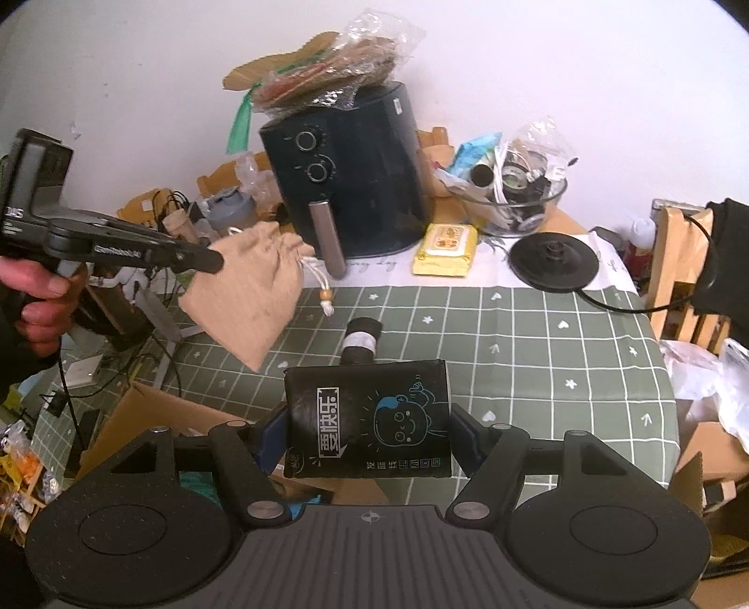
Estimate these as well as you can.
the pouch depth value = 27 cm
nearer item, the green checked cloth vs the black tissue pack at 368,419 = the black tissue pack
true width of the yellow wipes pack at 446,248 = 9 cm
the yellow wipes pack at 446,248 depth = 54 cm
nearer to lens (the black air fryer / the open cardboard box) = the open cardboard box
